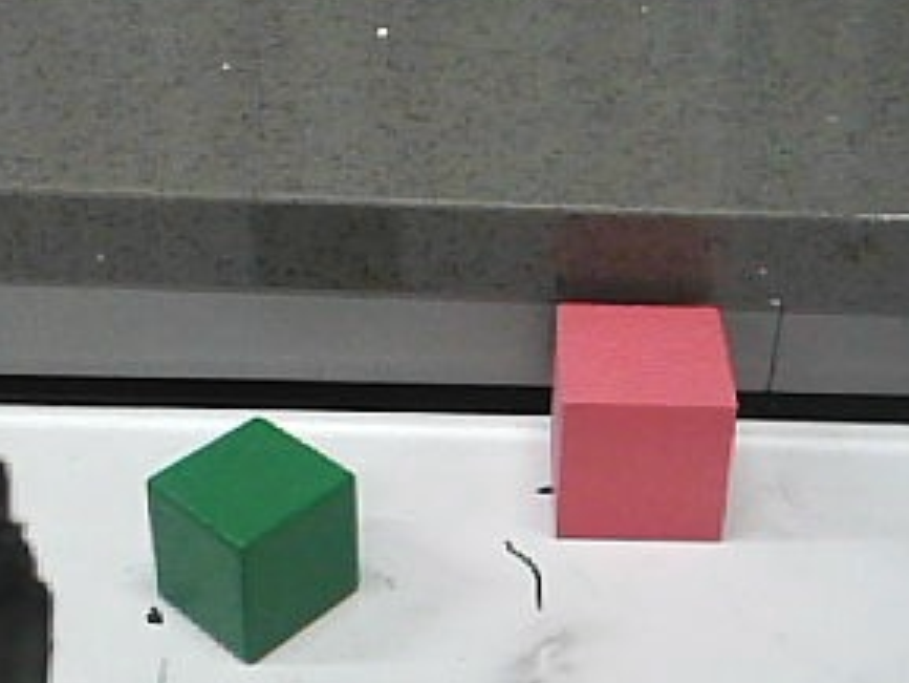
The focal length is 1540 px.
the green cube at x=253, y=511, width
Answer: 2.9 inches
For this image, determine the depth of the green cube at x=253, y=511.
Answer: 18.6 inches
